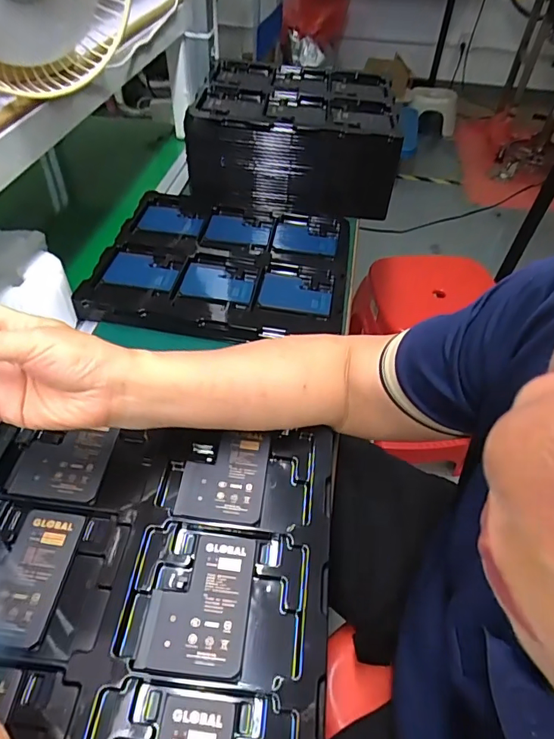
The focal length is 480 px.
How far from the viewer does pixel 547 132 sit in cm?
202.0

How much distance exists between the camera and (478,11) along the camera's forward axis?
2.043 metres

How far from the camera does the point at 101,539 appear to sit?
35.0 centimetres

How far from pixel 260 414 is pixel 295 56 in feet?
8.605

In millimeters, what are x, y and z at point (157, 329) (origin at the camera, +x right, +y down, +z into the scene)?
(-142, -47, 567)

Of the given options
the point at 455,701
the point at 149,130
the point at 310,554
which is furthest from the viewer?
the point at 149,130

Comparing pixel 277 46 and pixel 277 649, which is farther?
pixel 277 46

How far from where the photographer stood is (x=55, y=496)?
0.367m

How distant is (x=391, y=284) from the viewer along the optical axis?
1.032 metres

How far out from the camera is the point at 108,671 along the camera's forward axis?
0.290 m

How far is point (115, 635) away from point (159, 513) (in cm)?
8.3

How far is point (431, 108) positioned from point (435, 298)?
169.3 cm

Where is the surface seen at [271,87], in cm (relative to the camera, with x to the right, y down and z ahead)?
(-0.9, -45.6, 77.0)

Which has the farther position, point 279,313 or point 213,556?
point 279,313

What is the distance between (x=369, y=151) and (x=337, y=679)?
27.53 inches

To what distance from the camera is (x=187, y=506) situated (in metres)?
0.371

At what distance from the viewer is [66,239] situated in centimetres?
117.5

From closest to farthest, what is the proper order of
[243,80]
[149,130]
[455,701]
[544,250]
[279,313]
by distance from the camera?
[455,701] < [279,313] < [243,80] < [149,130] < [544,250]

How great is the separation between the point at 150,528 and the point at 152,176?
0.901 meters

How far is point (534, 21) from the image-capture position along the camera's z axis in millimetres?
1836

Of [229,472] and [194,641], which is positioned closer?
[194,641]

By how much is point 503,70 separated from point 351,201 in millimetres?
2235

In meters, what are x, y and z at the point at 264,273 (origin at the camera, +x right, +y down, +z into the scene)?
(-0.017, -0.127, 0.626)
